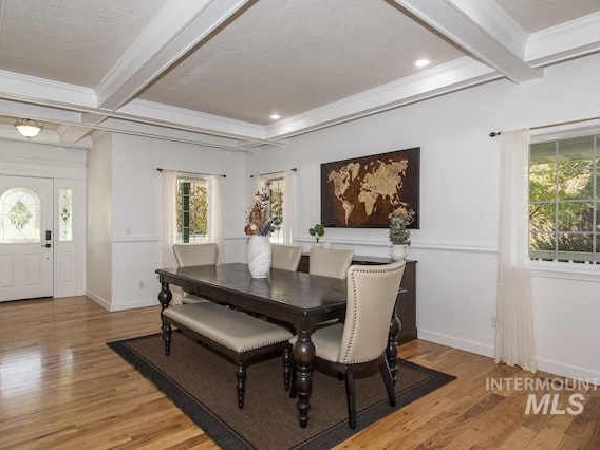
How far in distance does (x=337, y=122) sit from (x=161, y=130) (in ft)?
8.36

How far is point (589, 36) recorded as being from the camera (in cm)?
276

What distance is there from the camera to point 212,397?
2794mm

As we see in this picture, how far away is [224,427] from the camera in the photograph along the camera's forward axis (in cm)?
241

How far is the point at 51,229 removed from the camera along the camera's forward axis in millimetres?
6291

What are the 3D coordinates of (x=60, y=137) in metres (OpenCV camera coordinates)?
(-3.68, -1.34, 5.86)

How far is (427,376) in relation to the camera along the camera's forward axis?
3186 mm

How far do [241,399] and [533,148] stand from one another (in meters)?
3.26

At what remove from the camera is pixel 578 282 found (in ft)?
10.4

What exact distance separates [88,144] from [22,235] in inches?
69.8

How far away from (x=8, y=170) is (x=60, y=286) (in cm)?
200

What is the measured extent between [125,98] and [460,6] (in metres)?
3.08

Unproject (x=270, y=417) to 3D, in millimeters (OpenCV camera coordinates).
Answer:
(-192, 1266, 2527)

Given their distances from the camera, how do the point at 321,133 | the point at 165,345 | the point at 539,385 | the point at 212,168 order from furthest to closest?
the point at 212,168 → the point at 321,133 → the point at 165,345 → the point at 539,385

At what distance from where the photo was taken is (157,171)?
19.2 feet

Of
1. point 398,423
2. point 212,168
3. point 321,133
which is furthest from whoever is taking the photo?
point 212,168

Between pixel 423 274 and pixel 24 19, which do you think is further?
pixel 423 274

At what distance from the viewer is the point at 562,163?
3.35m

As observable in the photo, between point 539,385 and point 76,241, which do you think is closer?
point 539,385

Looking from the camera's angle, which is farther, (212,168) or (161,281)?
(212,168)

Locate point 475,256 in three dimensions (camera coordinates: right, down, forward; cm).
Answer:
(170, 30, 375)

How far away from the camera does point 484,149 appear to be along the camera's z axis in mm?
3690

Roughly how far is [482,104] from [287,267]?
251cm
